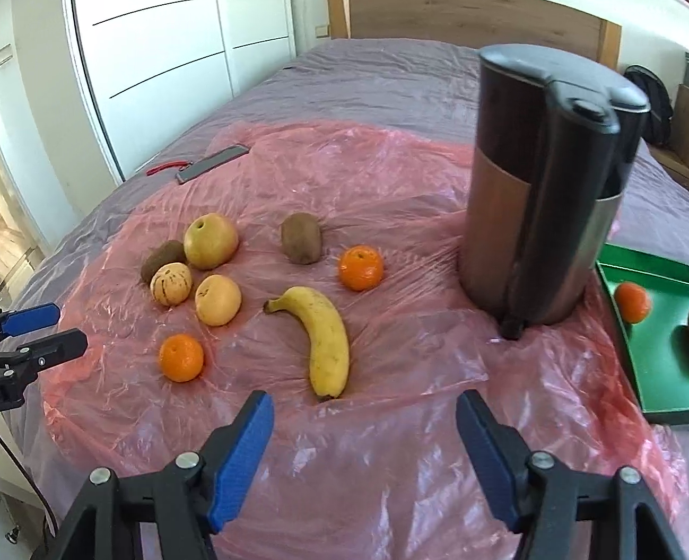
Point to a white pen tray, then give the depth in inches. No white pen tray in view, so I can't say.
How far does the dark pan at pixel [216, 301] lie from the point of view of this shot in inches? I'd need a view that shows the dark pan, and this one doesn't.
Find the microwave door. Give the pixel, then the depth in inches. No microwave door in view, so I can't say.
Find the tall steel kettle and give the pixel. [543, 186]
